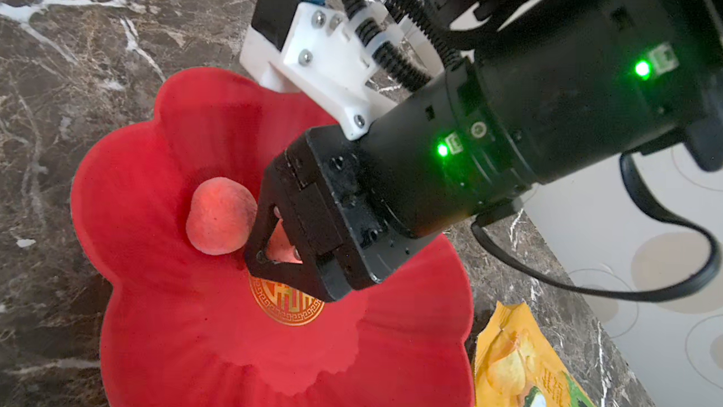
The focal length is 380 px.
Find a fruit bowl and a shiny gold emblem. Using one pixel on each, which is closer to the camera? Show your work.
Fruit bowl: pixel (194, 360), depth ≈ 18.8 cm
Shiny gold emblem: pixel (288, 304), depth ≈ 24.8 cm
Comparison: 18.8 < 24.8
Closer: fruit bowl
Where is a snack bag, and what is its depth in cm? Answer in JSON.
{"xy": [544, 384], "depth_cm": 33.8}
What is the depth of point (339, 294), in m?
0.172
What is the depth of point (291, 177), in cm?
16.6
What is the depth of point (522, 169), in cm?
13.1
